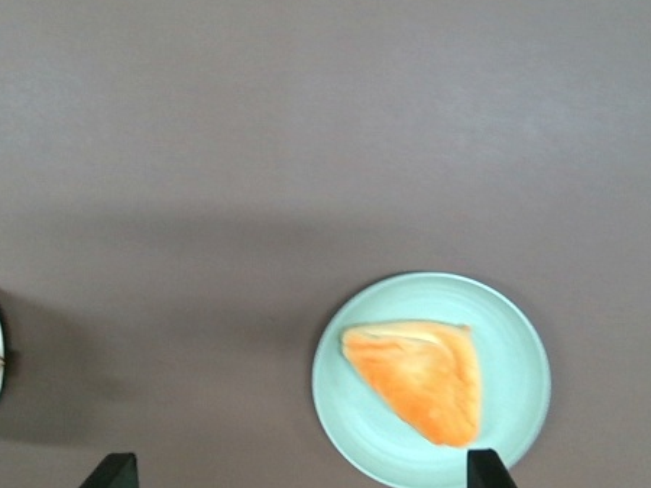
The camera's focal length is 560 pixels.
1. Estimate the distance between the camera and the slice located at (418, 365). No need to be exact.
Approximately 18 in
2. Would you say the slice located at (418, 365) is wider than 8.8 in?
No
